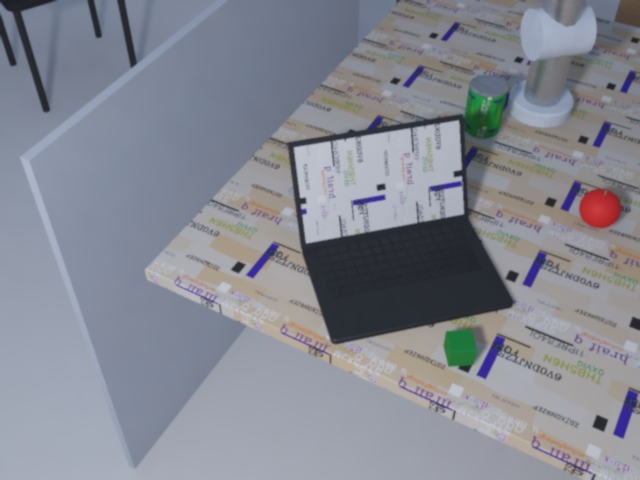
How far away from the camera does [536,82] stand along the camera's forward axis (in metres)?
1.608

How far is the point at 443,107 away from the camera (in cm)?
169.5

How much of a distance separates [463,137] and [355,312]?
0.365 meters

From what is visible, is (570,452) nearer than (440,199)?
Yes

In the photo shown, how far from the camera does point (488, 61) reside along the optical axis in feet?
5.949

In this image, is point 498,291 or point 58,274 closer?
point 498,291

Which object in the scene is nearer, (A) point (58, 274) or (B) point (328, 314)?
(B) point (328, 314)

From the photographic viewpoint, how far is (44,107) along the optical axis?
121.73 inches

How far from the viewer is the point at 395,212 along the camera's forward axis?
1.411m

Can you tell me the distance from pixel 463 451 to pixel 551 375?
940 millimetres

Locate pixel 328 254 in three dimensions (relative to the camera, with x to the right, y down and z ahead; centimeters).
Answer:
(1.5, 2.5, 138.5)

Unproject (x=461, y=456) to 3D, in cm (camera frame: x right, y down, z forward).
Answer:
(36.8, 56.3, 209.0)

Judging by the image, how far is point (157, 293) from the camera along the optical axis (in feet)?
6.057

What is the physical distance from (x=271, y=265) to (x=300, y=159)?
19.0 cm

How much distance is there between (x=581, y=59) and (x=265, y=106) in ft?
2.467

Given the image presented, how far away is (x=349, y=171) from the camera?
1368 millimetres

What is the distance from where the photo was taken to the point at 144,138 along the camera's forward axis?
1583 millimetres
